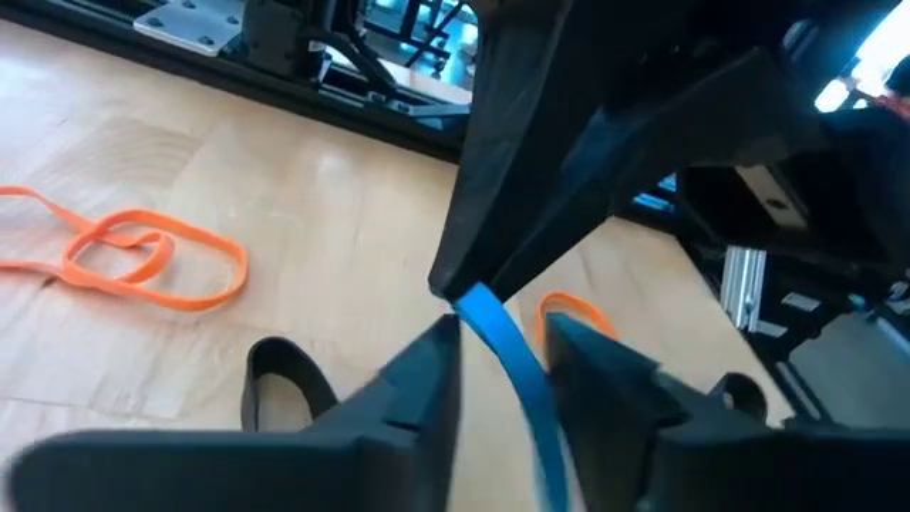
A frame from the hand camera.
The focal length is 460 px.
In the left-right direction, the orange strip near <83, 278> is displaced from the claw by 149 mm to the left.
The along-axis distance from the fingertips to the orange strip near <83, 278> works out to 59 mm.
